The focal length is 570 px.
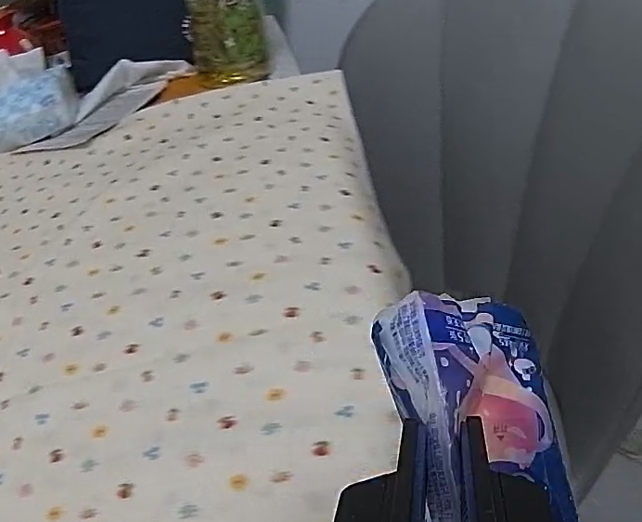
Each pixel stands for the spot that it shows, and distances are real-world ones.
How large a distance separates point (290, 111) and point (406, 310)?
16.56 inches

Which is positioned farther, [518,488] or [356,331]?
[356,331]

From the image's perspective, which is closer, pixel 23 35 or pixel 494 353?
pixel 494 353

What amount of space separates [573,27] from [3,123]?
0.603 metres

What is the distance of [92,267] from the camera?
364 millimetres

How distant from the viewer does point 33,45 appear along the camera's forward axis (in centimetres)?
62.7

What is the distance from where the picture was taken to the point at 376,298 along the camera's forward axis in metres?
0.301

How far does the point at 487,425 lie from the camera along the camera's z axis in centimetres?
13.0

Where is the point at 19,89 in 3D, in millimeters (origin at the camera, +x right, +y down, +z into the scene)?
(-346, -190, 556)

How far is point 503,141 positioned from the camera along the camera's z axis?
58.0 centimetres

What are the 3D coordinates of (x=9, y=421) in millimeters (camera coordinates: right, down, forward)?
(-171, 80, 265)

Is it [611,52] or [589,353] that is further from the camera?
[589,353]

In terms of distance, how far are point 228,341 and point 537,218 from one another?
39.8 centimetres

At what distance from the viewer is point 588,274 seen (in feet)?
1.646

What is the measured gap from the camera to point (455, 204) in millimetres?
650

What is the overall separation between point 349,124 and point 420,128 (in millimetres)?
161

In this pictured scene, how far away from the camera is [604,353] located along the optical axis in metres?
0.468

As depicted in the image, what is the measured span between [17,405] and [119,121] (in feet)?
1.222

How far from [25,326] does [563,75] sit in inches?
20.22

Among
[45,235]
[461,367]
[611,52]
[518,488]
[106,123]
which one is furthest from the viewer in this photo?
[106,123]

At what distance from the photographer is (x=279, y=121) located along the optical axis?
501mm

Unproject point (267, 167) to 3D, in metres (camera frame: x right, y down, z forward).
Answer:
(-0.042, -0.071, 0.435)

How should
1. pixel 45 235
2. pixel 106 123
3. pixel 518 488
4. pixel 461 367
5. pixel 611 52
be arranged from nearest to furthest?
pixel 518 488 < pixel 461 367 < pixel 45 235 < pixel 611 52 < pixel 106 123
